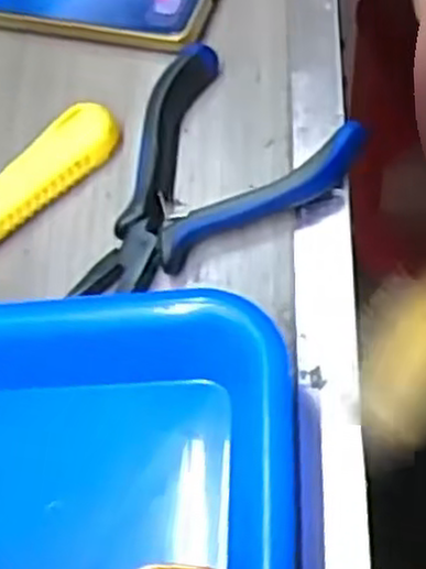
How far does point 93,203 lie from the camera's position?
31.5 centimetres

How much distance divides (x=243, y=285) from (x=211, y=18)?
0.406ft

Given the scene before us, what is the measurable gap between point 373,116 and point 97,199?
49.4 cm

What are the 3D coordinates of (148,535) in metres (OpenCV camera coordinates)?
(-0.019, 0.078, 0.257)

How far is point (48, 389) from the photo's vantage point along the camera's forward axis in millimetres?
278

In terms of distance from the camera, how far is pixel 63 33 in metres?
0.35

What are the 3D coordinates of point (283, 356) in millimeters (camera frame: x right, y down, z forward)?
(22, 22, 245)

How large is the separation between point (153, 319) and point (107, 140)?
0.09 metres

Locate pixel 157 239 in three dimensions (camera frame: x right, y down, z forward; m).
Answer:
(-0.018, -0.016, 0.285)

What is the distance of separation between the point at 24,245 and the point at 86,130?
49 millimetres

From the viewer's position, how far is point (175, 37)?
0.33 metres

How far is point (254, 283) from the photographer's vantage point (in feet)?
0.93

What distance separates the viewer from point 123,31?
337 millimetres

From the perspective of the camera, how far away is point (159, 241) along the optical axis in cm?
28.4

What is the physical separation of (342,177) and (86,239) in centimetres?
9.7

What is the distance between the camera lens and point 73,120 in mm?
315

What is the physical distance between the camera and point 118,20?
33.8cm
